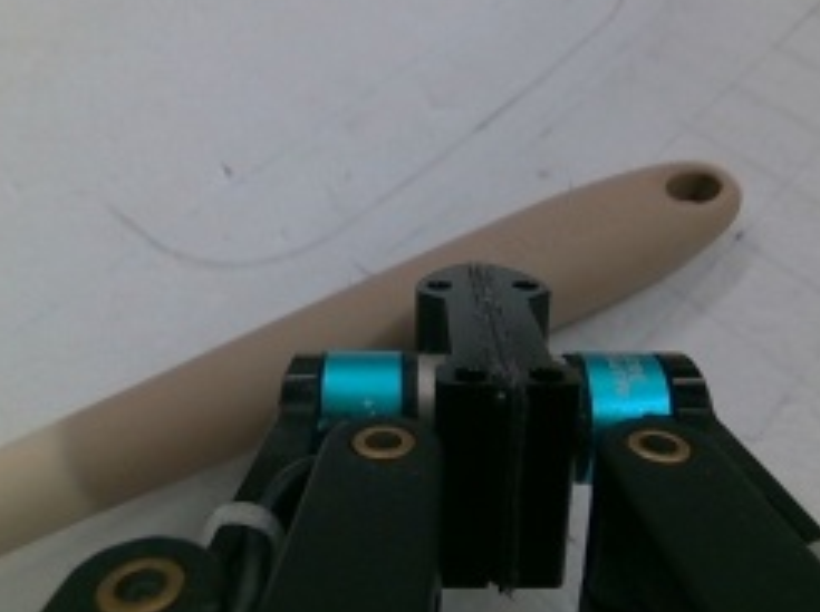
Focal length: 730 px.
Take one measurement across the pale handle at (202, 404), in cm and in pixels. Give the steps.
True size ≈ 1.3 cm
Endpoints: (185, 364), (225, 457)
Apparent size = √((225 - 185)² + (457 - 364)²) = 101 px
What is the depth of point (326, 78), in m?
0.167
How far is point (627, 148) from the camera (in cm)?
15.5
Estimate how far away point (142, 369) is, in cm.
12.4
